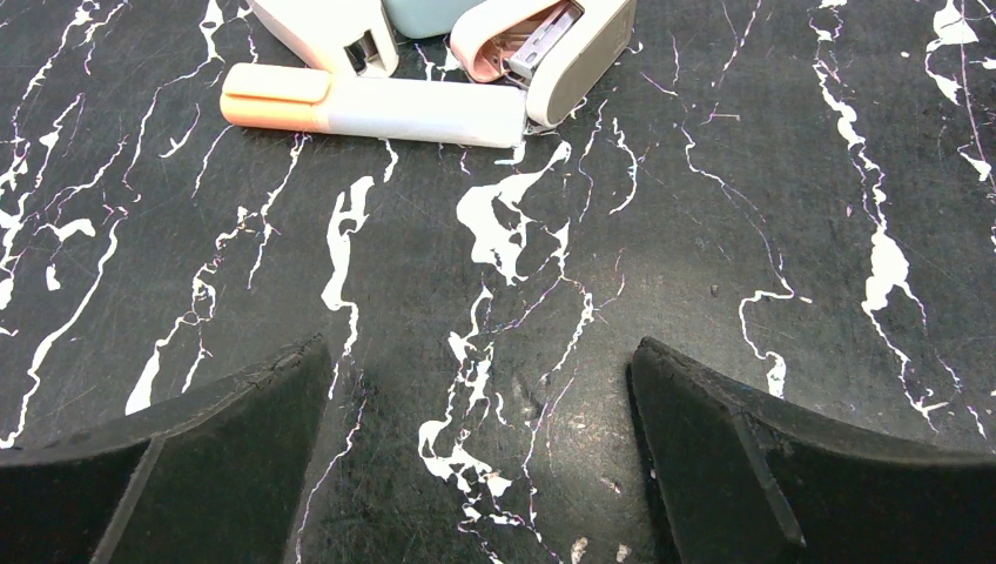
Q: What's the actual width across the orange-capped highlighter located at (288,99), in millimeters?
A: 22 millimeters
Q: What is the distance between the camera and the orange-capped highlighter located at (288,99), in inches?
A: 7.3 inches
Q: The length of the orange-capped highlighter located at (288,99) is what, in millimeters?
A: 114 millimeters
